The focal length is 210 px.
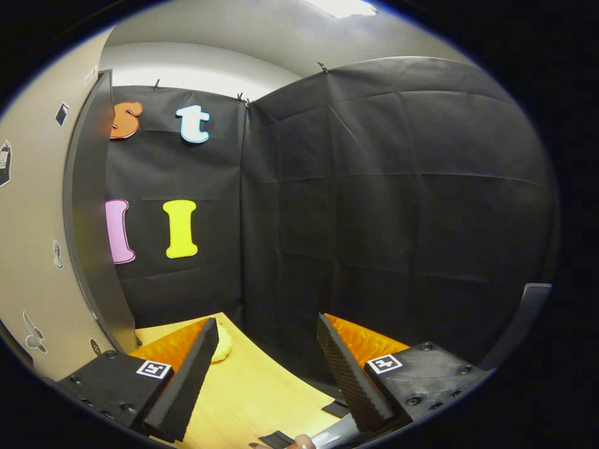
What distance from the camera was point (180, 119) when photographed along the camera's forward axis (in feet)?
2.40

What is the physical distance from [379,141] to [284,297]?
2.752 ft

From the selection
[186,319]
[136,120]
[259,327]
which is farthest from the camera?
[259,327]

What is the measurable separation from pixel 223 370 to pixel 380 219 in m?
0.73

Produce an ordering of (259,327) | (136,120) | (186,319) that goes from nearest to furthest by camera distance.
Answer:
(136,120)
(186,319)
(259,327)

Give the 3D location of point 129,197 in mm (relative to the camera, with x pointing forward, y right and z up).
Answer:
(590, -678, 134)

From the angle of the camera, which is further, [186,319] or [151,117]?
[186,319]

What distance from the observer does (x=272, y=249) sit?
0.91 meters

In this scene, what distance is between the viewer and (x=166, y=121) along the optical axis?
0.68 metres

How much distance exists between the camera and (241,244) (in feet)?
3.38

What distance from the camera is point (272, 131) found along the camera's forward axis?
0.91 m

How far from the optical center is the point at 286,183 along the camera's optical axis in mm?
867

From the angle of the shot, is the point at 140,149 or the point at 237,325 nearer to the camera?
the point at 140,149

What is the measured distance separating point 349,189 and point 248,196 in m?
0.54

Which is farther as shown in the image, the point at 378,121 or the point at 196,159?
the point at 196,159

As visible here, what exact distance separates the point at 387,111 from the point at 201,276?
45.42 inches

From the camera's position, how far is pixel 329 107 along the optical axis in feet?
2.38

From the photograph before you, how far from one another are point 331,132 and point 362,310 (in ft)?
2.58

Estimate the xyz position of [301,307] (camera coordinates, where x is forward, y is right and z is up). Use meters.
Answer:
(0.821, 0.019, -0.416)

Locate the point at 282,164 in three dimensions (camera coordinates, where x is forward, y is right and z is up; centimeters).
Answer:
(87.7, -6.8, 30.9)

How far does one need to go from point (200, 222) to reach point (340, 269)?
0.66 m

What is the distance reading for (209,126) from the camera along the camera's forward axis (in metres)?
0.86

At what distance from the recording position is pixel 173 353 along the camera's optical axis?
2.80 inches
